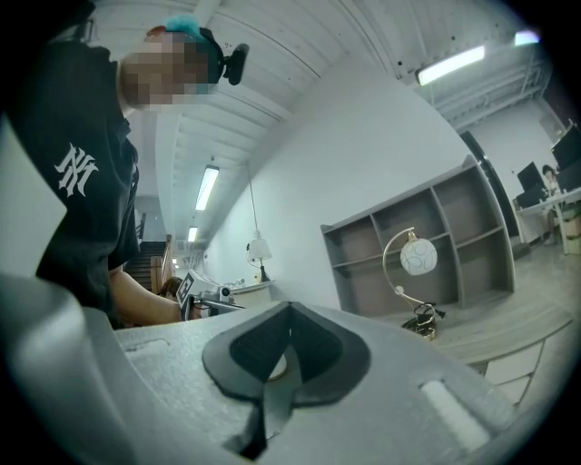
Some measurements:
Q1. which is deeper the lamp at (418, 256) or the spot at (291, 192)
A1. spot at (291, 192)

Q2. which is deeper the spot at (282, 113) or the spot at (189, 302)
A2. spot at (282, 113)

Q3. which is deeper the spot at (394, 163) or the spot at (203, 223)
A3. spot at (203, 223)

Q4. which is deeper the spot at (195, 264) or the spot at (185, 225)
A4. spot at (195, 264)

